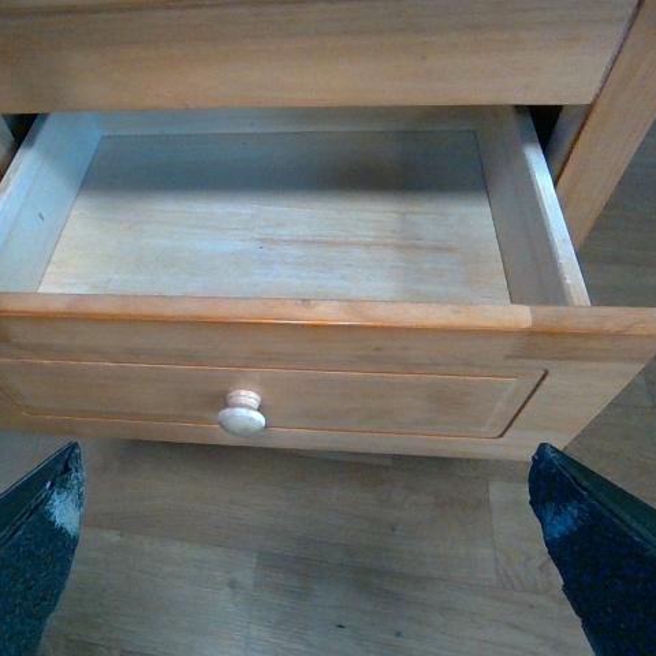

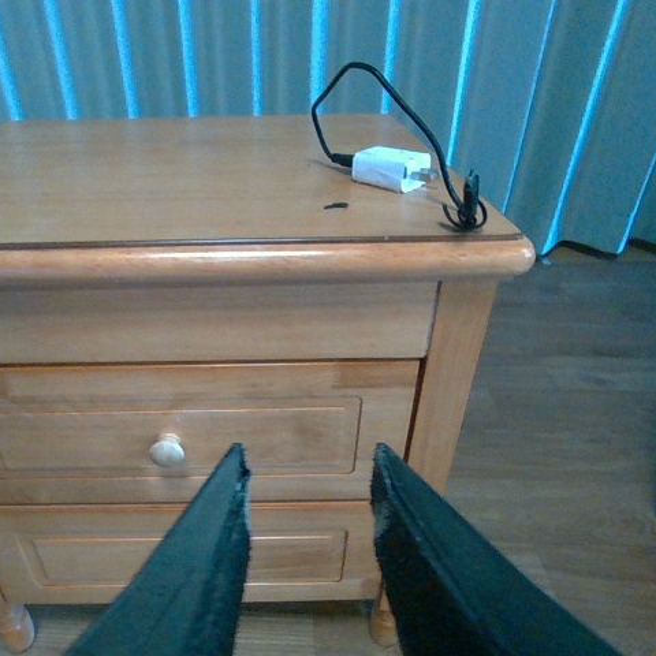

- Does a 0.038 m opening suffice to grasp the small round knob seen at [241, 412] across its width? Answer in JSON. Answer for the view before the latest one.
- {"answer": true}
